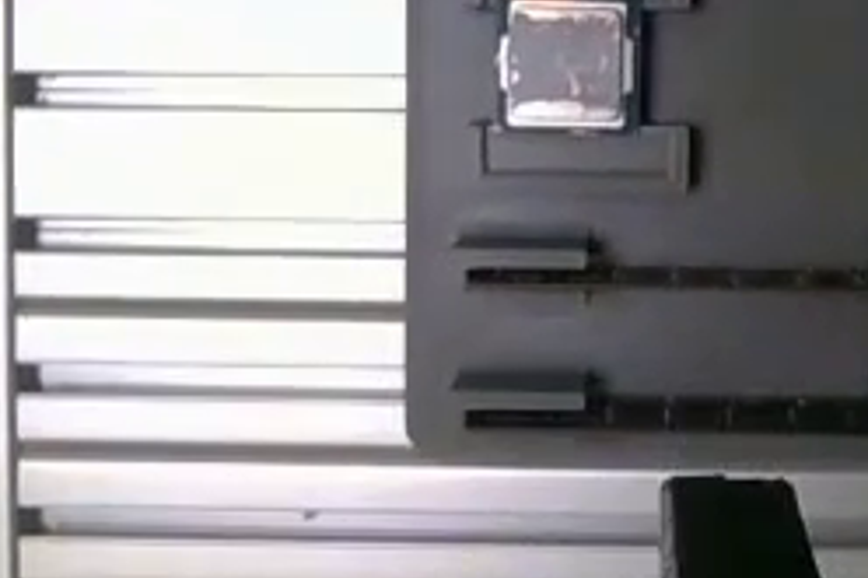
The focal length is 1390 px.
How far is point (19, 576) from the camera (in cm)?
38.1
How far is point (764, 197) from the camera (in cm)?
36.4
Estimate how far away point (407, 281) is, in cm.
36.6
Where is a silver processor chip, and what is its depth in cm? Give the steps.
Location: (565, 43)
Opposite edges: (498, 63), (635, 63)
Apparent size = 635 − 498 = 137 px
True size ≈ 3.5 cm
Distance = focal length × true size / apparent size = 1390 × 3.5 / 137 = 35.5 cm
